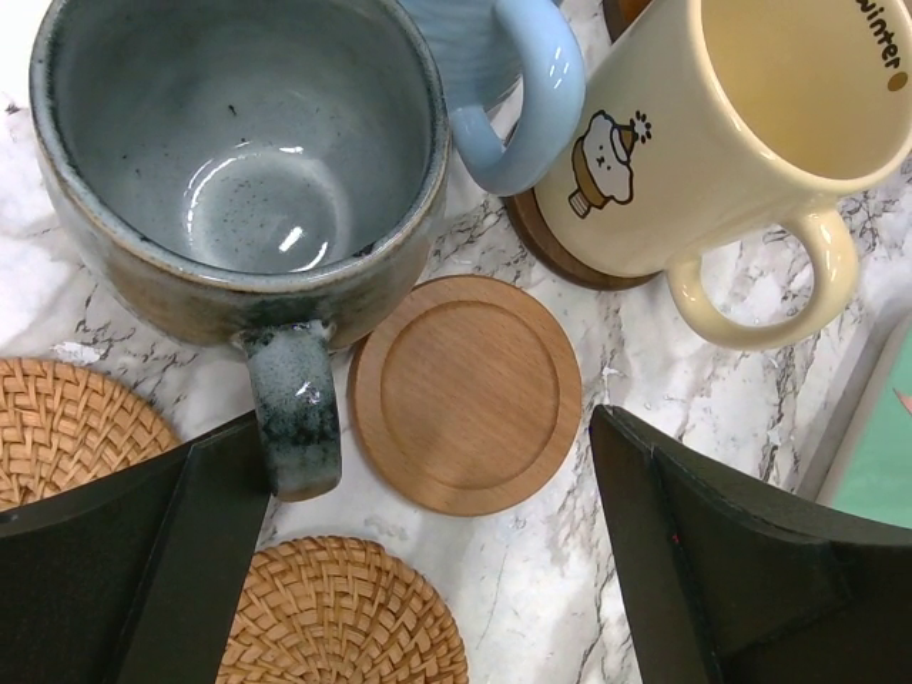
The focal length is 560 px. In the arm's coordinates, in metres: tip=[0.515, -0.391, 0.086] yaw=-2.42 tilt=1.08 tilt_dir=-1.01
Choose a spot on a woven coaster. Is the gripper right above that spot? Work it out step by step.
Woven coaster: pixel (334, 612)
Where the gripper would land: (396, 427)
Offset right in the picture ≈ -0.020 m
Offset up in the picture ≈ -0.062 m
Picture right, in the arm's axes = (cos(yaw), sin(yaw)) = (cos(-2.42), sin(-2.42)) = (-0.751, -0.661)
Picture up, in the arm's axes = (-sin(yaw), cos(yaw)) = (0.661, -0.751)
Move = offset right × picture right + offset up × picture up = -0.020 × (-0.751, -0.661) + (-0.062) × (0.661, -0.751) = (-0.026, 0.060) m
New position = tip + move = (0.515, -0.391) + (-0.026, 0.060) = (0.489, -0.331) m
Distance to move = √((-0.026)² + 0.060²) = 0.065 m
Lined up (within 0.02 m)? 0.065 ≥ 0.02, so no
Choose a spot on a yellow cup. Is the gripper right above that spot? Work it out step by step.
Yellow cup: pixel (707, 120)
Where the gripper would land: (396, 427)
Offset right in the picture ≈ 0.061 m
Offset up in the picture ≈ 0.072 m
Picture right, in the arm's axes = (cos(yaw), sin(yaw)) = (cos(-2.42), sin(-2.42)) = (-0.751, -0.661)
Picture up, in the arm's axes = (-sin(yaw), cos(yaw)) = (0.661, -0.751)
Move = offset right × picture right + offset up × picture up = 0.061 × (-0.751, -0.661) + 0.072 × (0.661, -0.751) = (0.002, -0.094) m
New position = tip + move = (0.515, -0.391) + (0.002, -0.094) = (0.517, -0.485) m
Distance to move = √(0.002² + (-0.094)²) = 0.094 m
Lined up (within 0.02 m)? 0.094 ≥ 0.02, so no
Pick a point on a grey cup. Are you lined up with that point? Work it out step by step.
Grey cup: pixel (245, 156)
Where the gripper would land: (396, 427)
Offset right in the picture ≈ -0.055 m
Offset up in the picture ≈ 0.088 m
Picture right, in the arm's axes = (cos(yaw), sin(yaw)) = (cos(-2.42), sin(-2.42)) = (-0.751, -0.661)
Picture up, in the arm's axes = (-sin(yaw), cos(yaw)) = (0.661, -0.751)
Move = offset right × picture right + offset up × picture up = -0.055 × (-0.751, -0.661) + 0.088 × (0.661, -0.751) = (0.099, -0.030) m
New position = tip + move = (0.515, -0.391) + (0.099, -0.030) = (0.614, -0.421) m
Distance to move = √(0.099² + (-0.030)²) = 0.103 m
Lined up (within 0.02 m)? 0.103 ≥ 0.02, so no
